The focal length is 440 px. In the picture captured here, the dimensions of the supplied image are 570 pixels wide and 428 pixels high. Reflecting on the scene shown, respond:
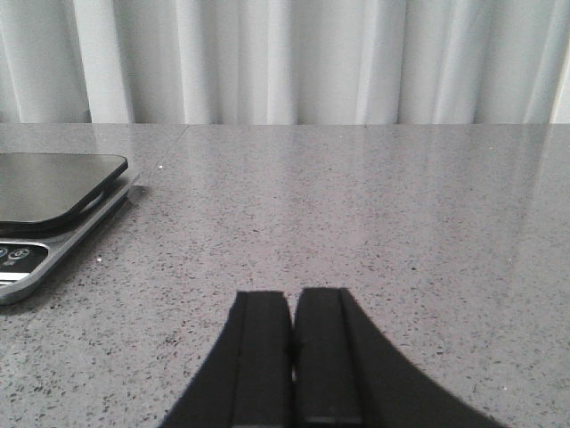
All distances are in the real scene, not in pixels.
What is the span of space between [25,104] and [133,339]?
587 mm

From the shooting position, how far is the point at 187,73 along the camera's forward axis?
0.657 m

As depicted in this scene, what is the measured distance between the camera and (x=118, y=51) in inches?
25.36

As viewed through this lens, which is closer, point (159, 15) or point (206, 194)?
point (206, 194)

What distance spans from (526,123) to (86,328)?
678 millimetres

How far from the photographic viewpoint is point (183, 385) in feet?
0.688

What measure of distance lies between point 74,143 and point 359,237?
41.9 cm

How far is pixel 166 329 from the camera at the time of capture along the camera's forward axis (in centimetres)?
24.7

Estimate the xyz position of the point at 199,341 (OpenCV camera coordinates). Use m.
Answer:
(-0.045, 0.074, 0.237)

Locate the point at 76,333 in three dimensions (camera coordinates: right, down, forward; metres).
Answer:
(-0.113, 0.072, 0.243)

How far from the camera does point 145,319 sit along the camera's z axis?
0.254 metres

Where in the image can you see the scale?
[49, 205]

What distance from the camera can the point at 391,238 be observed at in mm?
343

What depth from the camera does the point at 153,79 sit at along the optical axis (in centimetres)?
69.1

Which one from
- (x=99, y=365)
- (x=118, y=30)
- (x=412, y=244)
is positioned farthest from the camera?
(x=118, y=30)

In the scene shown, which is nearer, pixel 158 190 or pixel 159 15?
pixel 158 190

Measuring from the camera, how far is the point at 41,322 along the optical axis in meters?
0.252

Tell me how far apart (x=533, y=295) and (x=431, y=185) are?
0.604 ft
